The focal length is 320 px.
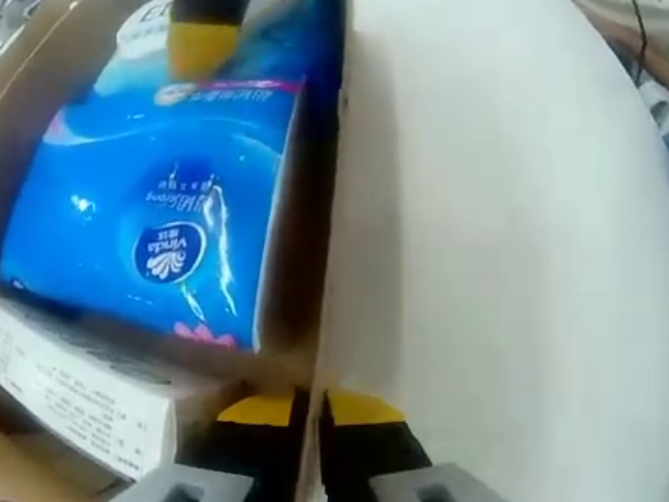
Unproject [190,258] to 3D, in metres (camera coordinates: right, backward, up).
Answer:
(-0.038, -0.079, -0.002)

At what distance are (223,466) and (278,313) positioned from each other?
56mm

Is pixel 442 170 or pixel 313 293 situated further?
pixel 442 170

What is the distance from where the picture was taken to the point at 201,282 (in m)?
0.08

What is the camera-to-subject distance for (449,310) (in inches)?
4.87

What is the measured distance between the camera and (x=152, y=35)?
4.54 inches

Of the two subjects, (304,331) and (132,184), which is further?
(304,331)

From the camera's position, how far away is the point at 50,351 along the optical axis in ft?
0.22

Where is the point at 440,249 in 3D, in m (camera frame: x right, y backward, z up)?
(0.045, -0.131, 0.001)

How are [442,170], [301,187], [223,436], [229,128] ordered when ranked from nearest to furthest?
[223,436] < [229,128] < [301,187] < [442,170]

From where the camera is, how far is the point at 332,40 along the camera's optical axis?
0.12 m

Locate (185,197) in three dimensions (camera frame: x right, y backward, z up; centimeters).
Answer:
(-4.2, -8.3, 1.5)

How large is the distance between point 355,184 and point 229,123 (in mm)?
66

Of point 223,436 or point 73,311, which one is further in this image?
point 73,311

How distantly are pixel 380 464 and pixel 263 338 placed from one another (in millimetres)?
45

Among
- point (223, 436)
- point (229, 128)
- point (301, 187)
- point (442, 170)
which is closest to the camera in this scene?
point (223, 436)

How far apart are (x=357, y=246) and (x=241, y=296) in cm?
6.4

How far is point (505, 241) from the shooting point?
13.1 cm

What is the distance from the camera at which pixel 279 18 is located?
0.12m

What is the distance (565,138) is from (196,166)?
0.20m

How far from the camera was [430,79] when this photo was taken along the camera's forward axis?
16.1cm

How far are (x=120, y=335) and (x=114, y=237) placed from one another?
0.05 metres

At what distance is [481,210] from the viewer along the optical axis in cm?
13.6
